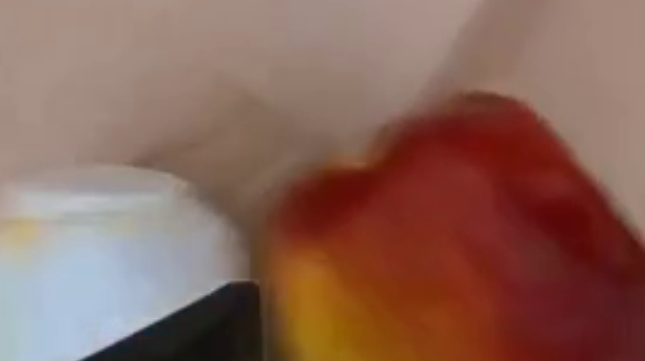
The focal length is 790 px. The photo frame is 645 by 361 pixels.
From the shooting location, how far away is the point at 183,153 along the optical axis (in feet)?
0.580

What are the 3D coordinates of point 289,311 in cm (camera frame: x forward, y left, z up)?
(13.6, 0.5, -2.2)

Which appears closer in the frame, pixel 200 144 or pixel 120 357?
pixel 120 357

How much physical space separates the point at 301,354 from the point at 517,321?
39 millimetres

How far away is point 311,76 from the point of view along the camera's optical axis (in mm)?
175

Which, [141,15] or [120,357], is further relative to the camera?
[141,15]

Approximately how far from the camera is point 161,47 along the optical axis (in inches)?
6.88

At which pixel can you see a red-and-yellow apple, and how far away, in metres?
(483, 345), 0.114 metres

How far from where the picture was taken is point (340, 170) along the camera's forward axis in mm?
136

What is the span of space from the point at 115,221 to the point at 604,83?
0.107 meters

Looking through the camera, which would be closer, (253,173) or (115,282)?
(115,282)

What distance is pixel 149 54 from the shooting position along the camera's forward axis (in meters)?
0.175

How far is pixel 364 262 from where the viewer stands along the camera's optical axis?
0.123 meters

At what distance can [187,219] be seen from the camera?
0.144m

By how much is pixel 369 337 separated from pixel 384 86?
6.9 centimetres

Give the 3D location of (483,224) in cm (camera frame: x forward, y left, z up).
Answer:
(11.7, -2.4, -0.7)

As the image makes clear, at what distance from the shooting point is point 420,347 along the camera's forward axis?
11.8 cm

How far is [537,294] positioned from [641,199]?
7.6 cm
